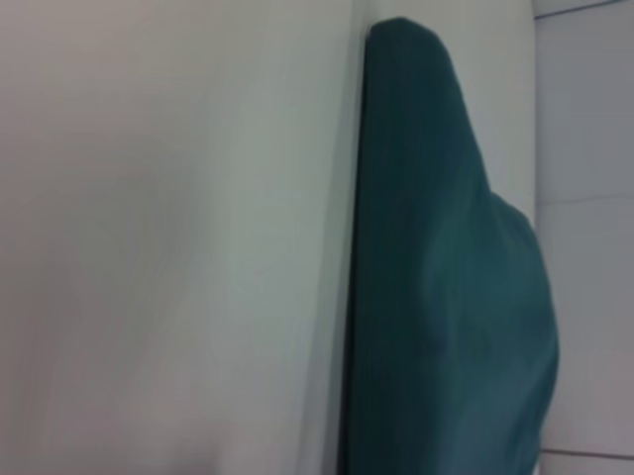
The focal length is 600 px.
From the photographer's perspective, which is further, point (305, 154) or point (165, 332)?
point (305, 154)

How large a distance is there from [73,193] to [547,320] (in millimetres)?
347

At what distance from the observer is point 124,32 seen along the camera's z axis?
0.156 m

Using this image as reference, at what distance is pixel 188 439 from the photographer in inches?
6.64

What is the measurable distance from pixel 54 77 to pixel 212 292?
75mm

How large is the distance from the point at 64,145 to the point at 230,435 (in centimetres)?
10.0

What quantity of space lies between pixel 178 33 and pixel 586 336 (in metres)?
0.796

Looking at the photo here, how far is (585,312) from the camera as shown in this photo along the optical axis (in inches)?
33.28

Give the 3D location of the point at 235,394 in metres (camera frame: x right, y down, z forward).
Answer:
(-0.023, 0.048, 0.189)

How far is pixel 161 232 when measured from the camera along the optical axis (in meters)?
0.164

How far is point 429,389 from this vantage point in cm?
24.8

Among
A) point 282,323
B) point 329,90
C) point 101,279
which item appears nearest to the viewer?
point 101,279

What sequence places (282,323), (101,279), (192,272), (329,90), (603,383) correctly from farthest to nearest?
(603,383), (329,90), (282,323), (192,272), (101,279)

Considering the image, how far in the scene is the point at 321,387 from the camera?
242 mm

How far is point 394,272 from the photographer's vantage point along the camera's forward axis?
265 millimetres

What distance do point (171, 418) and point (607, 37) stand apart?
1.088 m

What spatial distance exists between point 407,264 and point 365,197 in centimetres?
4.0

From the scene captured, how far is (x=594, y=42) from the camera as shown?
3.390ft

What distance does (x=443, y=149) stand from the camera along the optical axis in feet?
0.941

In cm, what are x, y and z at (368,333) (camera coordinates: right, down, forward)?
(2.5, 4.0, 26.2)

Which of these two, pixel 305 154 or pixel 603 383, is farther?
pixel 603 383

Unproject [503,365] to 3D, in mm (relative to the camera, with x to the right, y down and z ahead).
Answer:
(106, 68, 334)
